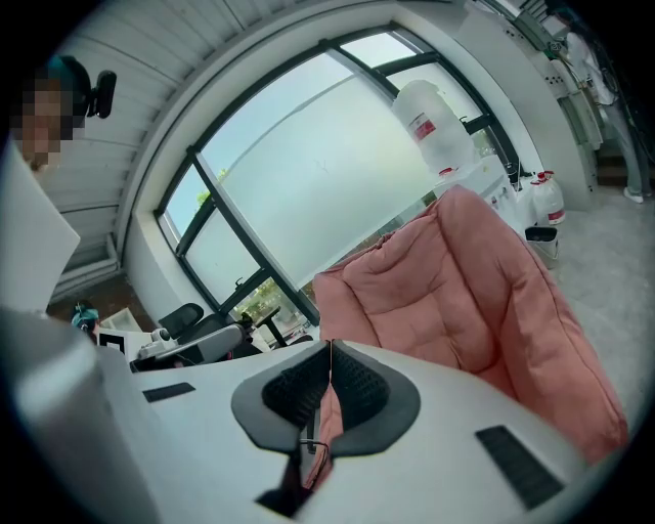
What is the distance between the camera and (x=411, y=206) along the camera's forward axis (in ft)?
3.830

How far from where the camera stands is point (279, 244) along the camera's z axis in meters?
1.329

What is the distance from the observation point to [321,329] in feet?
1.766

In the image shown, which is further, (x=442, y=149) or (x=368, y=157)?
(x=368, y=157)

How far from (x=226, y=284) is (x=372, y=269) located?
4.993 feet

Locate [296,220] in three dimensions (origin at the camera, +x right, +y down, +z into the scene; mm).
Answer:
(-289, -369, 1260)

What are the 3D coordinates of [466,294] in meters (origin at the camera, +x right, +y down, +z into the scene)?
(0.400, 0.088, 0.368)

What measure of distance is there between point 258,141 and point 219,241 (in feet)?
3.212

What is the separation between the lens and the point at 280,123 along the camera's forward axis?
1.023 m

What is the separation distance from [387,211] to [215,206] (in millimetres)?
1508

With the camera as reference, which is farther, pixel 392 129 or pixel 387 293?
pixel 392 129

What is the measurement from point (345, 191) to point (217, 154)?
1321mm

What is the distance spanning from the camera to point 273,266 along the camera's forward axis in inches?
50.80

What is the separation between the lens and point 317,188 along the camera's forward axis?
1.172 m

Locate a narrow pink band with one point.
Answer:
[325,415]

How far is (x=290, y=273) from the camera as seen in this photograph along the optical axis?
4.599ft

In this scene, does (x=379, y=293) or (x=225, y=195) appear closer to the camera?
(x=379, y=293)

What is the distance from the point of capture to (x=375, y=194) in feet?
3.782
